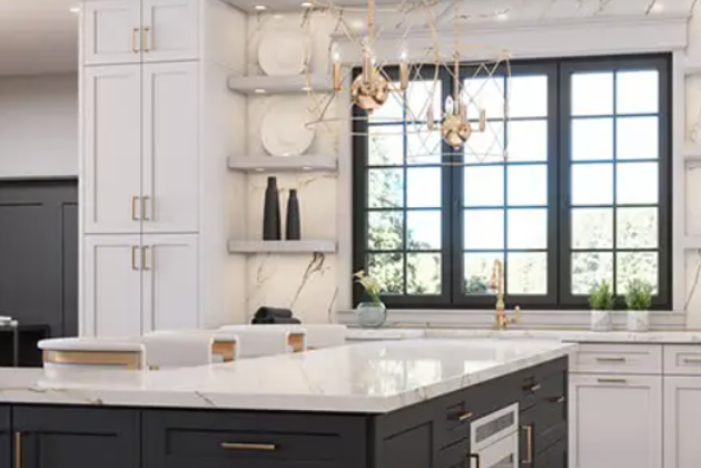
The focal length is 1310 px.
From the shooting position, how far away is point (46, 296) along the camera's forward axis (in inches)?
407

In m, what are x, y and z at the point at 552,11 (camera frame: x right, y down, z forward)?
(1.11, -1.22, 7.23)

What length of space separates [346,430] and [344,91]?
4823 mm

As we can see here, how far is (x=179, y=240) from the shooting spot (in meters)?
7.28

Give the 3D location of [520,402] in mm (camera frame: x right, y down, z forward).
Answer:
(595, 591, 4557)

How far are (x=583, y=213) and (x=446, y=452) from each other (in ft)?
12.6

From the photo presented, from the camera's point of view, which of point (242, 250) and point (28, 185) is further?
point (28, 185)

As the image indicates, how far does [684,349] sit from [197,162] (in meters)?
2.80

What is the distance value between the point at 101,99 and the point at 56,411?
445 cm

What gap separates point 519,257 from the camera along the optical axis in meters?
7.35

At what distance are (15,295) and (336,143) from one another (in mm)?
3905

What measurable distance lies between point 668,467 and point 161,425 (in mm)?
3971

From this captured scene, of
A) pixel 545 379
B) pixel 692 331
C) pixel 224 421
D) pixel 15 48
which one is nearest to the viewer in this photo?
pixel 224 421

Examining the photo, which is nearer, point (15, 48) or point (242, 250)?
point (242, 250)

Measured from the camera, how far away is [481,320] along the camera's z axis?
24.0 feet

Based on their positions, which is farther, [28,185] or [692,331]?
[28,185]

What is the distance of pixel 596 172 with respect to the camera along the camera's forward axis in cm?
720

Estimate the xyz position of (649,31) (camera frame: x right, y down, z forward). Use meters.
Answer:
(1.59, -1.07, 6.99)

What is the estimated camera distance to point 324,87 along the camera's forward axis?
749 centimetres

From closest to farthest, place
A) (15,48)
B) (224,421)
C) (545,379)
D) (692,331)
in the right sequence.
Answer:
(224,421) → (545,379) → (692,331) → (15,48)

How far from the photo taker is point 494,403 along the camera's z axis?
4162mm

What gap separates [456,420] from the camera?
3674 mm

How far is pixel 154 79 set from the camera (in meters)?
7.32
